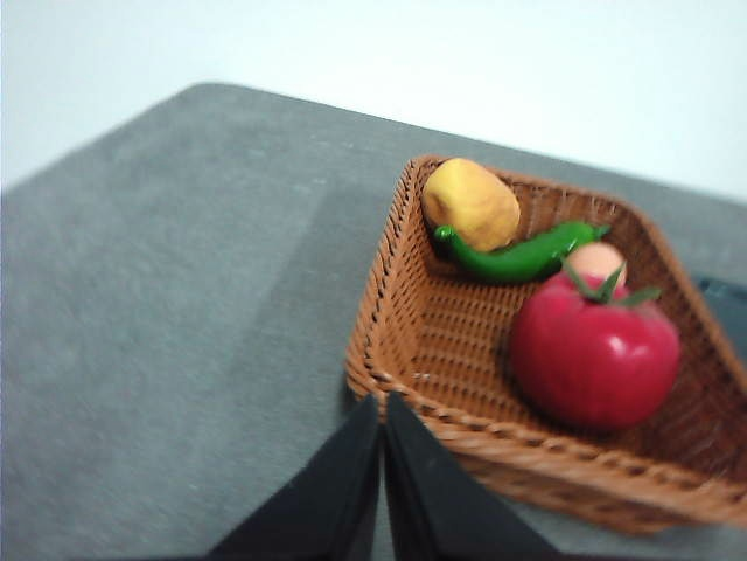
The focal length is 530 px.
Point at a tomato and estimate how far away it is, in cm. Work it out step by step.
Position in the image: (595, 362)
Endpoints: (575, 426), (606, 302)
Span in pixels = √((606 − 575)² + (426 − 302)²) = 128 px
Real span ≈ 6.3 cm
Distance = focal length × real span / span in pixels = 530 × 6.3 / 128 = 26.1 cm
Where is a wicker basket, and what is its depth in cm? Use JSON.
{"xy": [432, 327], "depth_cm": 33.2}
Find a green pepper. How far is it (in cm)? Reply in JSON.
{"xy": [532, 260], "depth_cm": 38.2}
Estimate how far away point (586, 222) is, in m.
0.432
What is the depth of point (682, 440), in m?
0.267
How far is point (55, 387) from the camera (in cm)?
25.0
